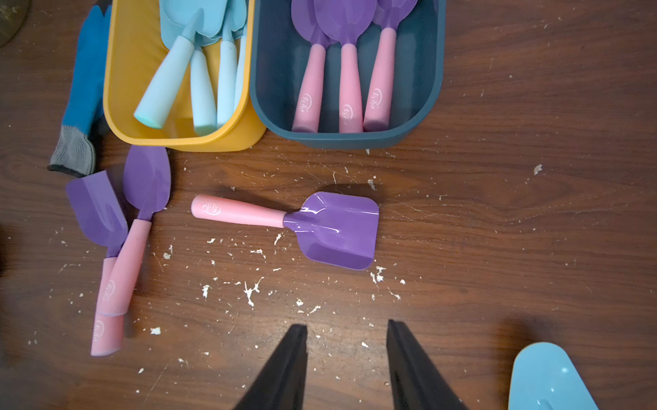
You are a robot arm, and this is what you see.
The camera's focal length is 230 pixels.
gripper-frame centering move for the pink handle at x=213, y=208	left 14 centimetres, then down 3 centimetres
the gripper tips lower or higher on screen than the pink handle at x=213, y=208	lower
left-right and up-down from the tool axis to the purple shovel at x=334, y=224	left 1 centimetre, down 4 centimetres
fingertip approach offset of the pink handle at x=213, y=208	16 centimetres
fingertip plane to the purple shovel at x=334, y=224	15 centimetres
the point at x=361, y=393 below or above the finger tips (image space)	below
